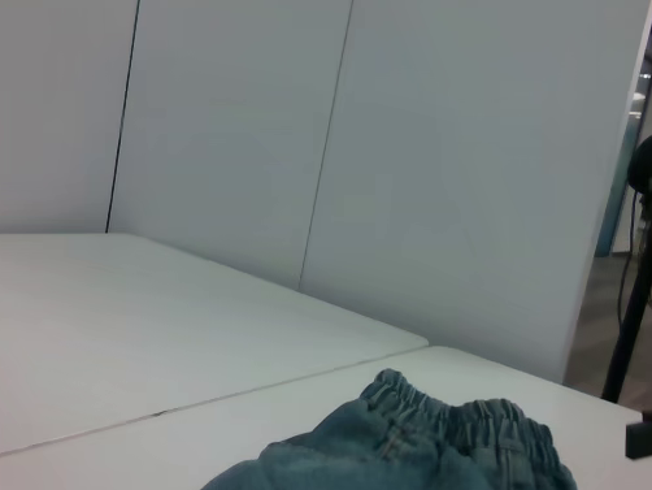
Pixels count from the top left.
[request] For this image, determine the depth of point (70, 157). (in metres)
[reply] 1.200
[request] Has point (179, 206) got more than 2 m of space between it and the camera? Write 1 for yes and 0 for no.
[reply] 0
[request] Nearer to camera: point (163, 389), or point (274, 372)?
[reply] point (163, 389)
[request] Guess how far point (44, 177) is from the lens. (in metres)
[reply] 1.172
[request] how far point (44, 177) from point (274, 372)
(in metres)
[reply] 0.592
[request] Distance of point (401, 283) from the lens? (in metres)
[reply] 1.087
